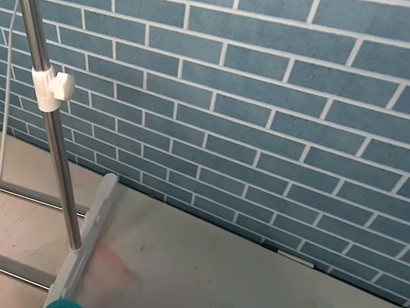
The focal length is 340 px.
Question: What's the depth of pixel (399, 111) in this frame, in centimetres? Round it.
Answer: Depth: 52 centimetres.

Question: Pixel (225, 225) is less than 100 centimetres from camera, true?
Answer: Yes

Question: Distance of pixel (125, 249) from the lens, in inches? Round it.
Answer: 27 inches from the camera.

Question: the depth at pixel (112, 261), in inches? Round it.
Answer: 26 inches.

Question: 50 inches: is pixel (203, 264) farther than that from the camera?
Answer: No

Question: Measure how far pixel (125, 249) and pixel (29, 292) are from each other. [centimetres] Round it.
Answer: approx 20 centimetres

